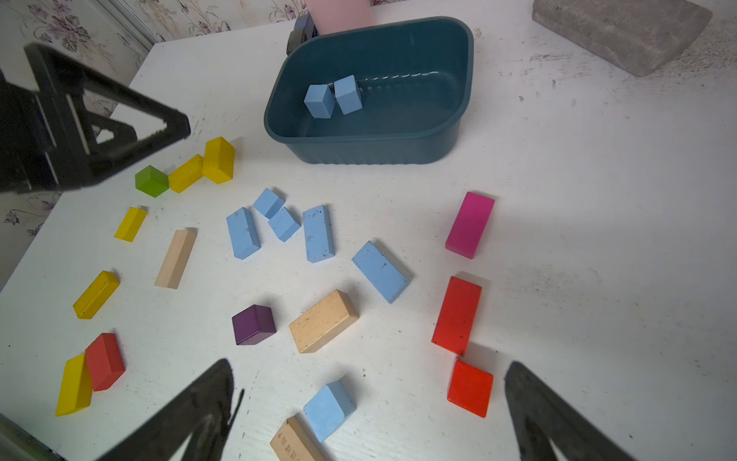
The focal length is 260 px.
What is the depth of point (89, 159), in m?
0.146
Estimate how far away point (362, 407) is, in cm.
24.3
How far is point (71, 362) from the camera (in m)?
0.336
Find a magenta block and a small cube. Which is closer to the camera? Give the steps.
Magenta block: pixel (474, 212), depth ≈ 26.5 cm
Small cube: pixel (318, 98), depth ≈ 36.2 cm
Depths: 26.5 < 36.2
Closer to the camera: magenta block
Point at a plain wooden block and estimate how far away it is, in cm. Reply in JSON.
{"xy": [331, 315], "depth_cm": 25.1}
